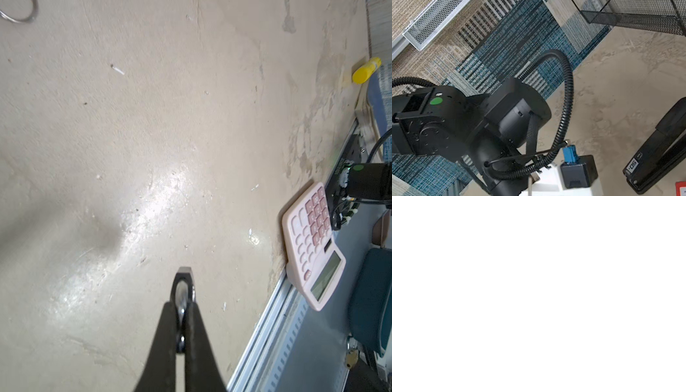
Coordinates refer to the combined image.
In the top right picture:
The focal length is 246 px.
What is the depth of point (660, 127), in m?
0.374
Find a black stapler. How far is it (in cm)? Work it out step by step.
Location: (671, 144)
Endpoints: (653, 132), (680, 162)
Size in pixels = √((680 − 653)² + (162 − 132)²) = 40 px
Real size ≈ 6.1 cm
Depth = focal length × real size ÷ size in pixels = 246 × 6.1 ÷ 40 = 37.5 cm
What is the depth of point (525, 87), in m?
0.314
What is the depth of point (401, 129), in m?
0.283
